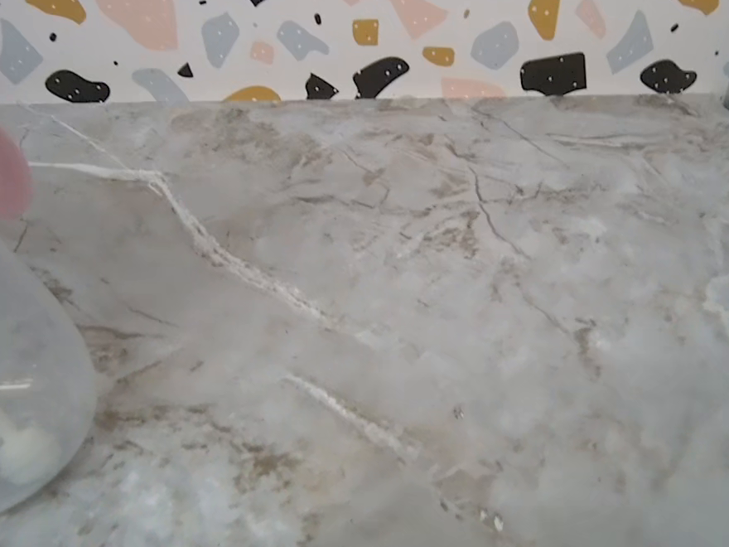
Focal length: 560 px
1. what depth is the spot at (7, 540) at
Roughly 20.1 cm.
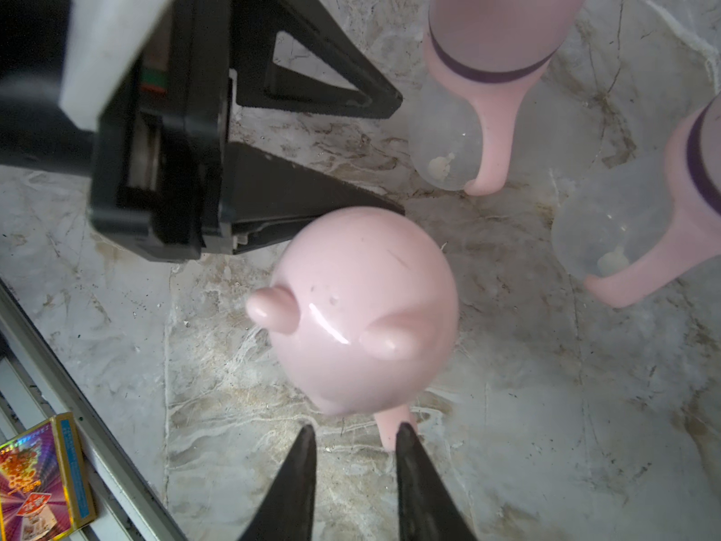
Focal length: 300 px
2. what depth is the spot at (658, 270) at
Roughly 14.7 cm.
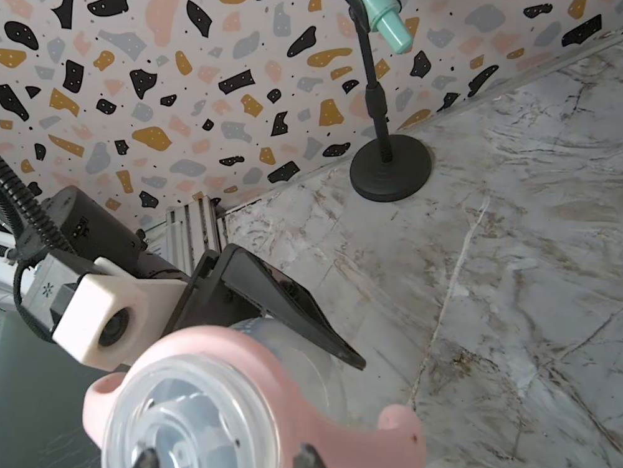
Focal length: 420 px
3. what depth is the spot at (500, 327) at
Roughly 51.3 cm.
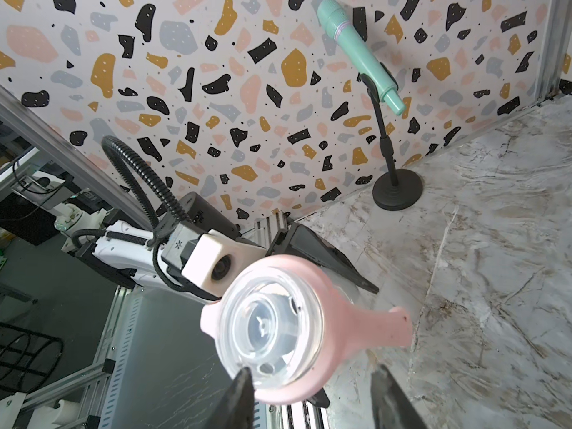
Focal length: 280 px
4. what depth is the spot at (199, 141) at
Roughly 65.2 cm.
